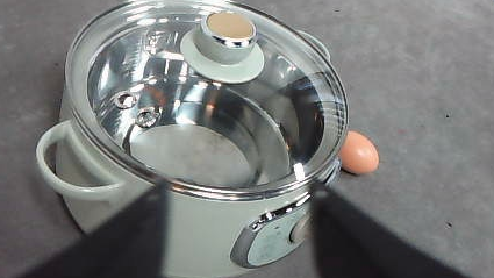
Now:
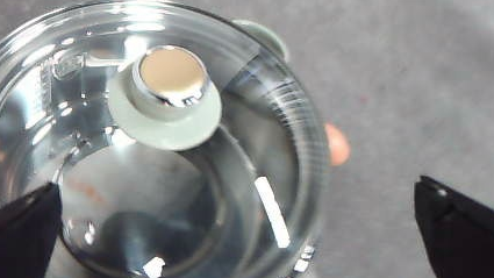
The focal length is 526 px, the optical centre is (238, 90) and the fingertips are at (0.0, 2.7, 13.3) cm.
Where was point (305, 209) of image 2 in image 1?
[320, 157]
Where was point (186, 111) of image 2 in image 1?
[236, 56]
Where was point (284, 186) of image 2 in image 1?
[306, 143]
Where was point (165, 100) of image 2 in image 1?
[221, 40]
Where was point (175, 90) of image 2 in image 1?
[229, 37]
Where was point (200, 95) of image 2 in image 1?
[247, 45]
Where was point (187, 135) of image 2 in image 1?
[235, 74]
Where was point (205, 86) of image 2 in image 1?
[252, 40]
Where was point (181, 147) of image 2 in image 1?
[230, 81]
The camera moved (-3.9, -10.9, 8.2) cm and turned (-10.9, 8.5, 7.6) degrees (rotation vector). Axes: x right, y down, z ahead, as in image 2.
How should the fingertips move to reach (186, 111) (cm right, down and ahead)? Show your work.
Same point in image 1: (236, 56)
Lens distortion: small
Corrected for the turn = (236, 56) rotated by (10.9, -8.5, -7.6) degrees = (144, -42)
Parallax in y = -42 − 111 = -153 px
Pixels from centre = -42 − 90 = -132 px
Depth = (focal length × move down − pixels from centre × move ahead) ÷ parallax = (526 × (-10.9) − (-132) × 8.2) ÷ (-153) = (-5733.4 − (-1082.4)) ÷ (-153) = -4651 ÷ (-153) = 30.4 cm
Right of the camera = (x − centre x) × depth ÷ focal length = (186 − 238) × 30.4 ÷ 526 = -3.0 cm
Down from the camera = (y − centre y) × depth ÷ focal length = (111 − 90) × 30.4 ÷ 526 = 1.2 cm
Offset = (right, down, depth) − fingertips = (-3.0, 1.2, 30.4) − (0.0, 2.7, 13.3) = (-3.0, -1.5, 17.1) cm
Would the fingertips close on that exact spot? no
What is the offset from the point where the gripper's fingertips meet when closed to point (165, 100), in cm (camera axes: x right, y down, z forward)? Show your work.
Same point in image 1: (221, 40)
Lens distortion: small
Corrected for the turn = (221, 40) rotated by (10.9, -8.5, -7.6) degrees = (126, -58)
Parallax in y = -58 − 100 = -158 px
Pixels from centre = -58 − 90 = -148 px
Depth = (focal length × move down − pixels from centre × move ahead) ÷ parallax = (526 × (-10.9) − (-148) × 8.2) ÷ (-158) = (-5733.4 − (-1213.6)) ÷ (-158) = -4519.8 ÷ (-158) = 28.6 cm
Right of the camera = (x − centre x) × depth ÷ focal length = (165 − 238) × 28.6 ÷ 526 = -4.0 cm
Down from the camera = (y − centre y) × depth ÷ focal length = (100 − 90) × 28.6 ÷ 526 = 0.5 cm
Offset = (right, down, depth) − fingertips = (-4.0, 0.5, 28.6) − (0.0, 2.7, 13.3) = (-4.0, -2.2, 15.3) cm
Would the fingertips close on that exact spot? no
